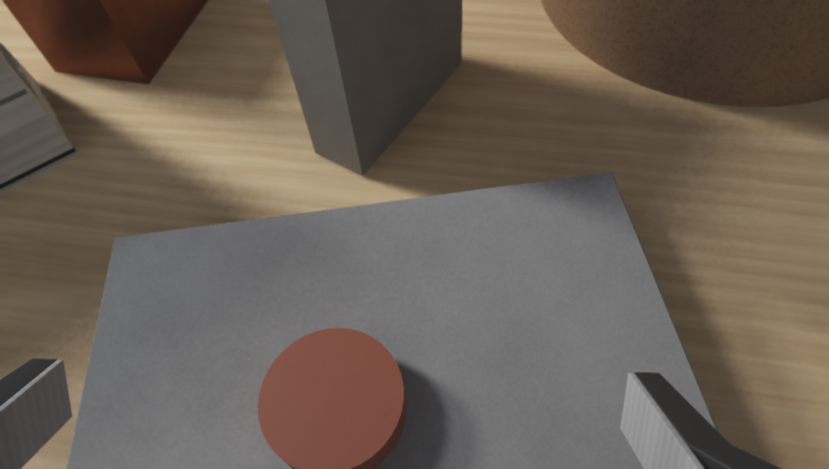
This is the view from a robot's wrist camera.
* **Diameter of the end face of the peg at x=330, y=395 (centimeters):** 3
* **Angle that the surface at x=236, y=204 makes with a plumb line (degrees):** 90
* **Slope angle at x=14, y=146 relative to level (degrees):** 90
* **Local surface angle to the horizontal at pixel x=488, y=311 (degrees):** 0
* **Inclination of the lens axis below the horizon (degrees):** 56
